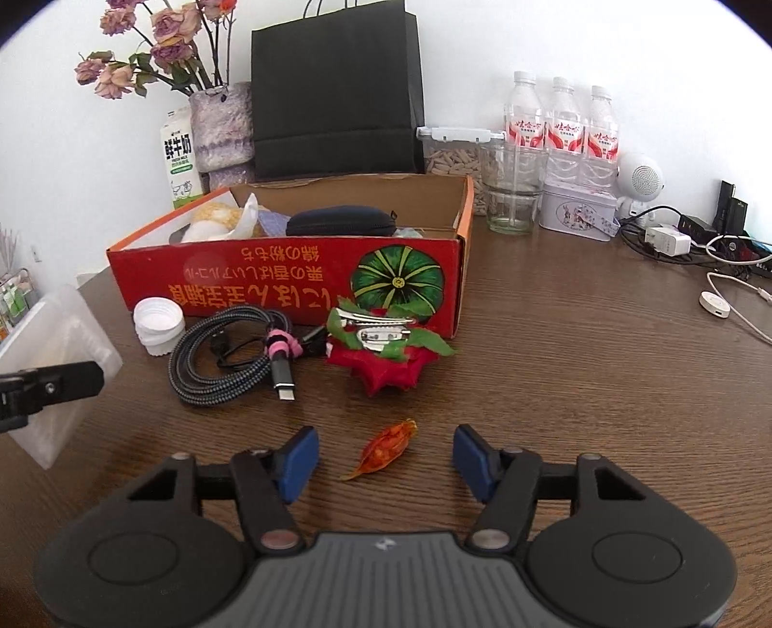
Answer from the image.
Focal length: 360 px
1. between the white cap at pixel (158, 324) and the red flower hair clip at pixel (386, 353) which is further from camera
The white cap sits farther back.
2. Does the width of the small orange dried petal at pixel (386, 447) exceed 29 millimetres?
No.
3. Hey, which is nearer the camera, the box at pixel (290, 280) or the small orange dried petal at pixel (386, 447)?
The small orange dried petal is nearer the lens.
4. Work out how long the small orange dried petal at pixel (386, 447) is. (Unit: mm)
It measures roughly 43 millimetres.
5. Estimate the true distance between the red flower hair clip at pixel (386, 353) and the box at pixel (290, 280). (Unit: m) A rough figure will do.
Estimated: 0.10 metres.
